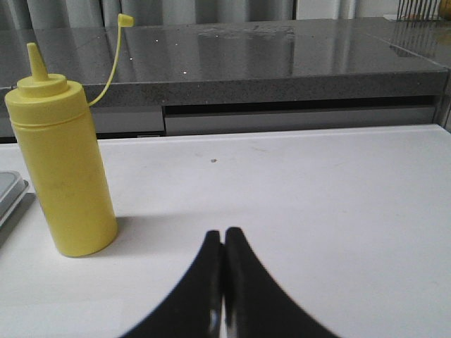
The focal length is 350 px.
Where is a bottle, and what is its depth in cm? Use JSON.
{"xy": [47, 107], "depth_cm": 27.4}
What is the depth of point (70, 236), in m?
0.34
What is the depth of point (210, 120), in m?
0.59
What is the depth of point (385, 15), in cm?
106.6
